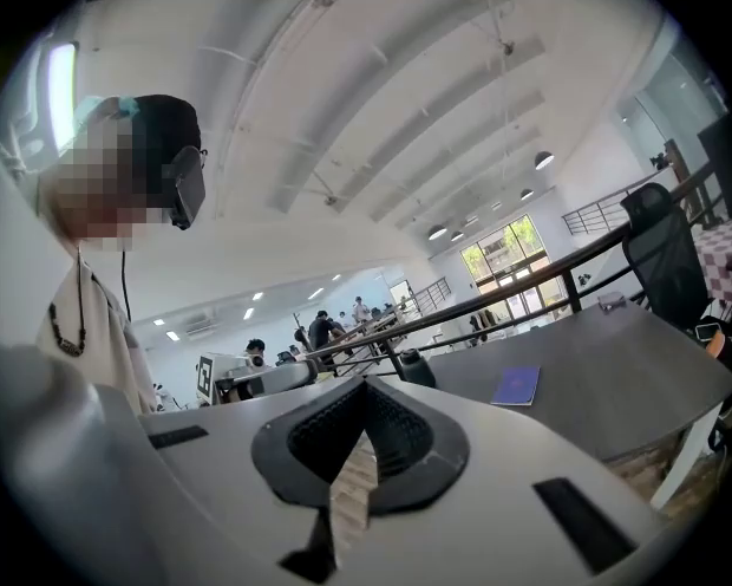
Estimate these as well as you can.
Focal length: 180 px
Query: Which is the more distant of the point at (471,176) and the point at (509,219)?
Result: the point at (509,219)
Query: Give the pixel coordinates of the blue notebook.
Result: (515,385)
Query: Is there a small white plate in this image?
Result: no
